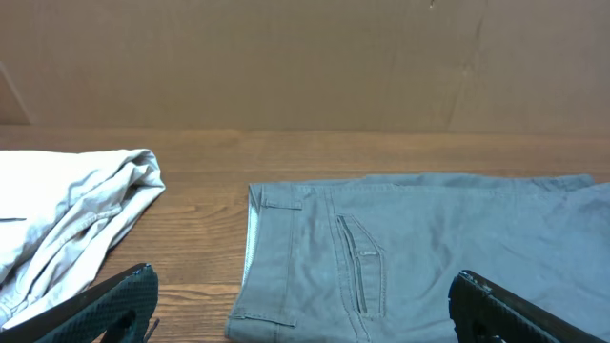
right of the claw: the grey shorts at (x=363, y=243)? yes
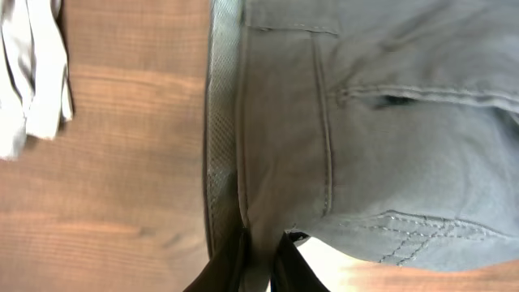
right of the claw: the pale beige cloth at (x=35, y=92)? no
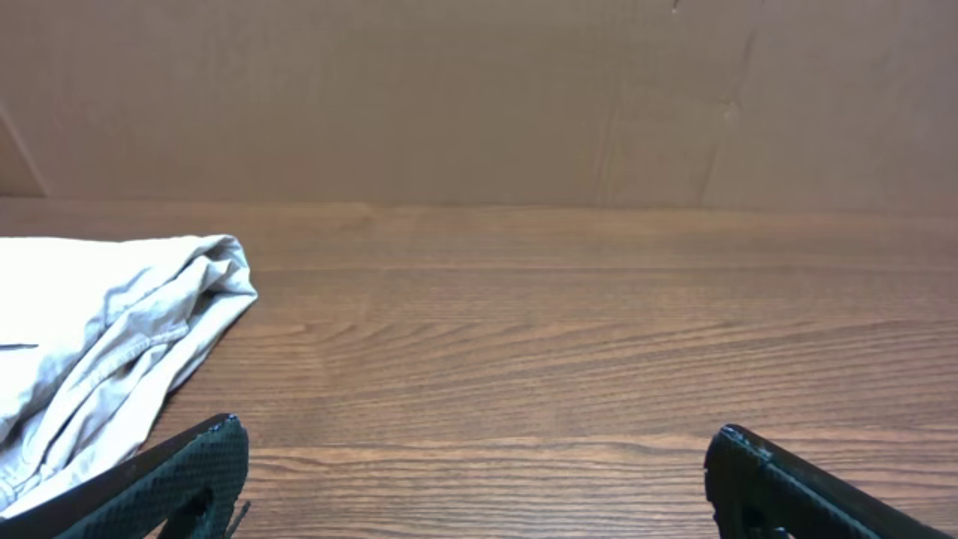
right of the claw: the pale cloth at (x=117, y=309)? no
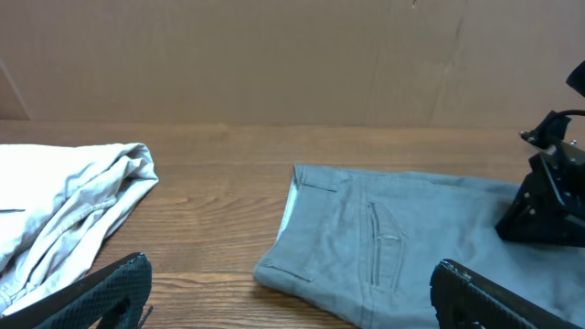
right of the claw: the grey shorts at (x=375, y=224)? yes
